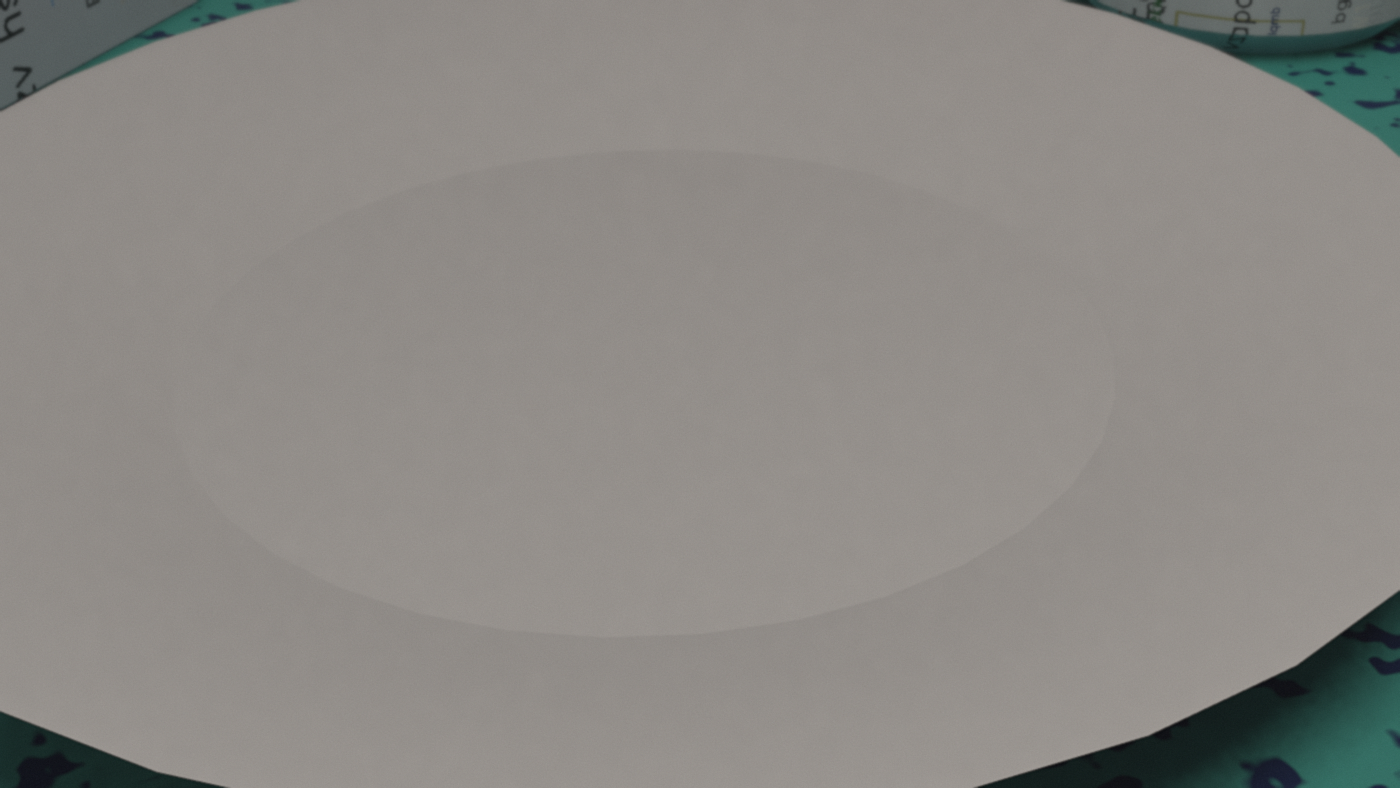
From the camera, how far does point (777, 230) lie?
13.04 inches

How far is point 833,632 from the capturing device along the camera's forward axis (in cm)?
24.4

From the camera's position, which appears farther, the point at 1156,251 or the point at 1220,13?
the point at 1220,13

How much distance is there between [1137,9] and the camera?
394mm

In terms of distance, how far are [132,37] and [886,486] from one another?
0.203 metres

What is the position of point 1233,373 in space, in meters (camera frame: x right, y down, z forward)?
(0.069, -0.003, 0.284)

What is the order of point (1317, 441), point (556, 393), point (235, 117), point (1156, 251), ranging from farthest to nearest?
point (235, 117) > point (1156, 251) > point (556, 393) > point (1317, 441)

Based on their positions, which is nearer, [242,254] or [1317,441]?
[1317,441]

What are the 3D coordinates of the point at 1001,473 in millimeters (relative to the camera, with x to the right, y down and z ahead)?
(38, 10, 275)

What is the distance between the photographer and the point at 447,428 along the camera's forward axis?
286mm

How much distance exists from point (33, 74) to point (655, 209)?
0.124 m

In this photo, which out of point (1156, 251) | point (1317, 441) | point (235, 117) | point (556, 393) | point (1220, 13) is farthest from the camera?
point (1220, 13)

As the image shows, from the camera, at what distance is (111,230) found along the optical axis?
321 mm

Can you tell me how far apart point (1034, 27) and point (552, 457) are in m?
0.130

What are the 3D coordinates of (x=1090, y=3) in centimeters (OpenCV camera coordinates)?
(7.4, -7.4, 41.7)

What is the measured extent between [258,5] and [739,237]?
0.459ft

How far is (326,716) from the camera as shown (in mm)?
221

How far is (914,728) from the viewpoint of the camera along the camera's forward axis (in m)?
0.216

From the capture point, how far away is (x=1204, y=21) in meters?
0.388

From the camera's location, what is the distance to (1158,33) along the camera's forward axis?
0.355 m

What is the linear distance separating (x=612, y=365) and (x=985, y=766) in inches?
4.23

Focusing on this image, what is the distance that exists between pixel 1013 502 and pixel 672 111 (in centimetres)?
11.8
